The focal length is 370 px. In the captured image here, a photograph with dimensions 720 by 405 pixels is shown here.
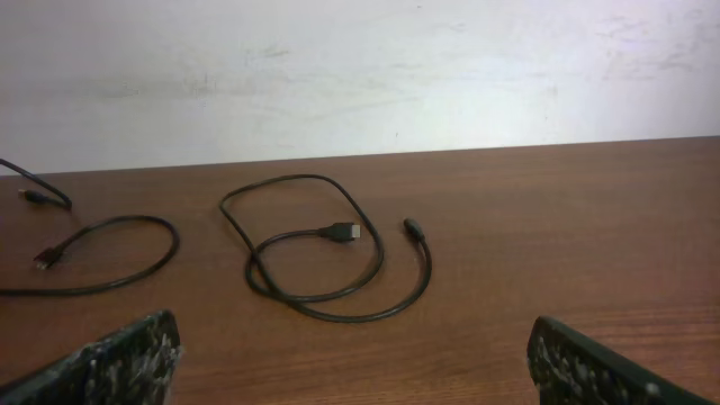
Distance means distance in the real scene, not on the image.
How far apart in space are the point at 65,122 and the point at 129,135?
92 mm

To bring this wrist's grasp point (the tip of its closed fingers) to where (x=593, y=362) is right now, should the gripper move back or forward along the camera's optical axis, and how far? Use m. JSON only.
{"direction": "back", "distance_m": 0.023}

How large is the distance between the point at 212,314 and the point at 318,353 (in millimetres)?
110

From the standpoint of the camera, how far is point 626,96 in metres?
0.632

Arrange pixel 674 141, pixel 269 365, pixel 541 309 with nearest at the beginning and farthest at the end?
pixel 269 365 → pixel 541 309 → pixel 674 141

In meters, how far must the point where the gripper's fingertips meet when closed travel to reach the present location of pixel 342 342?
0.223

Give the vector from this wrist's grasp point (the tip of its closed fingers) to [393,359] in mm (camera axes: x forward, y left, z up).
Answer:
(193, -26, -90)

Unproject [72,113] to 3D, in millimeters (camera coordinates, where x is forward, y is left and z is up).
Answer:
(556, 445, 139)

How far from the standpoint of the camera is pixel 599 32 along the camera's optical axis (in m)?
0.573

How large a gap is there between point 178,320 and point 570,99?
668 mm

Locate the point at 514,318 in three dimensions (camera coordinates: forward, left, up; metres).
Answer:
(0.321, -0.135, -0.102)

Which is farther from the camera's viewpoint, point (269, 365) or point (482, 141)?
point (482, 141)

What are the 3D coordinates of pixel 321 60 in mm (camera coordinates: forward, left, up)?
(555, 61, 218)

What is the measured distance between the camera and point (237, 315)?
329 millimetres

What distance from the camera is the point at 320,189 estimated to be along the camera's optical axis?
21.03 inches

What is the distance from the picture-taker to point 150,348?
0.266 ft

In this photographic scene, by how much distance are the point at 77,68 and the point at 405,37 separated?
0.484 m

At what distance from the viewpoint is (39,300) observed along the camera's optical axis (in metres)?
0.348

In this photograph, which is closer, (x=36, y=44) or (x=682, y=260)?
(x=682, y=260)

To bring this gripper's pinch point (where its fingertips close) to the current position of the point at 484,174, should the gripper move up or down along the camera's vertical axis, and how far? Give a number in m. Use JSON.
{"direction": "up", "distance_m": 0.078}

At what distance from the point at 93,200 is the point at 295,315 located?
0.389 m

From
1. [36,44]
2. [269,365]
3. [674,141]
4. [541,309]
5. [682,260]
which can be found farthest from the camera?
[674,141]

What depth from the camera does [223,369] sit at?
281 mm

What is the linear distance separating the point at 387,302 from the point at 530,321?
126 mm

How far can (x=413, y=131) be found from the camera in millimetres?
627

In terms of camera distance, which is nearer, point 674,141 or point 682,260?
point 682,260

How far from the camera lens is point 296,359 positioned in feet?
0.946
